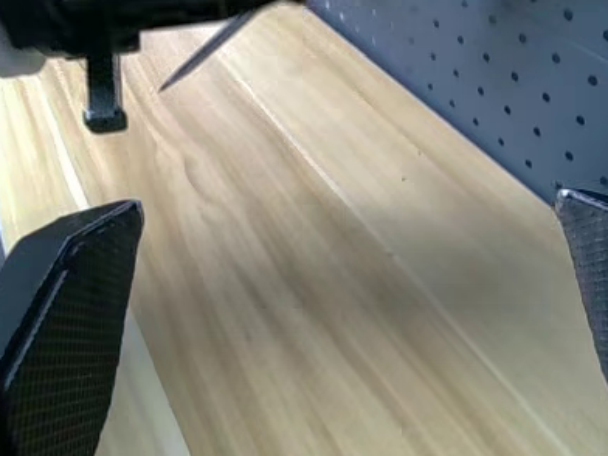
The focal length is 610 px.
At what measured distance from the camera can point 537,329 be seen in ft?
1.00

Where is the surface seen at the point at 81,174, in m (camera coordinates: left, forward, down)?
(0.142, 0.386, -0.035)

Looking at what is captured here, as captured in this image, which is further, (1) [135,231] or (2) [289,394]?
(2) [289,394]

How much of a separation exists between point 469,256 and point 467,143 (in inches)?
3.97

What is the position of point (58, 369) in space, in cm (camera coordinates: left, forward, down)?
(2.8, 6.9, 1.6)

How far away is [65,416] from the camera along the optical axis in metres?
0.07

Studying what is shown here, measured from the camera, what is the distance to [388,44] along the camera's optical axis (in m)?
0.46

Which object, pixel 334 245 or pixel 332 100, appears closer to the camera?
pixel 334 245

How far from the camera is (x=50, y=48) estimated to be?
20.4cm

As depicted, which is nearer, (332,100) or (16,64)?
(16,64)

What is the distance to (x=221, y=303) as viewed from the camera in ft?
1.04

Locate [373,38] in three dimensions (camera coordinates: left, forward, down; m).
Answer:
(-0.055, 0.476, -0.152)

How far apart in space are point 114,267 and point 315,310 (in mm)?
230

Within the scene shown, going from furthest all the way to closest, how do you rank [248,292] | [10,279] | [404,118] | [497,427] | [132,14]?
[404,118], [248,292], [497,427], [132,14], [10,279]

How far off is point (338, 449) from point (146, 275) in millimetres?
135

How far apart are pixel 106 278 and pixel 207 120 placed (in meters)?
0.35

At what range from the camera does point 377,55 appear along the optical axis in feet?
1.58

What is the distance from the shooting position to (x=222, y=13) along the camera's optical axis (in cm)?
20.6

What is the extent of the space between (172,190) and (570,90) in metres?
0.23

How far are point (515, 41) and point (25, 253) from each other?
32.5 centimetres

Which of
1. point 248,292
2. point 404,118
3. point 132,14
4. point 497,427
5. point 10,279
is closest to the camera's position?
point 10,279

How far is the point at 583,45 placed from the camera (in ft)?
0.98

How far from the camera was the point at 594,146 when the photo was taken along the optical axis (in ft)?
1.06
